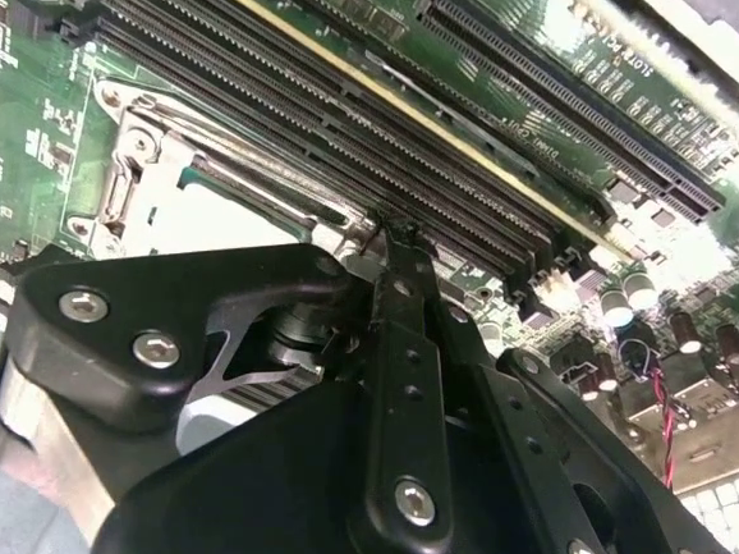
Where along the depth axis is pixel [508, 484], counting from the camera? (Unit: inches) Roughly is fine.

3in

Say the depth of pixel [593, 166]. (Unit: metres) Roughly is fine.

0.13m

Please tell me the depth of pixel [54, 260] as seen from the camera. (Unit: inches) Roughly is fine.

7in

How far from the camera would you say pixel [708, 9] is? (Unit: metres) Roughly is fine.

0.05m

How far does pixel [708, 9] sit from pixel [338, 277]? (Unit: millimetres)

77mm

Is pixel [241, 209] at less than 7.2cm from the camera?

no

